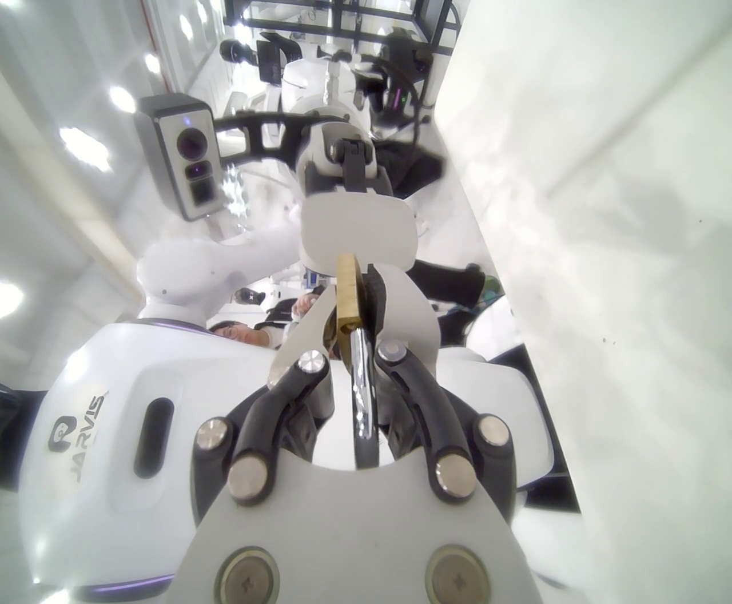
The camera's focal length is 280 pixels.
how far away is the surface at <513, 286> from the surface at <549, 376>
Approximately 0.089 meters

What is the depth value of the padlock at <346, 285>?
Approximately 0.104 meters

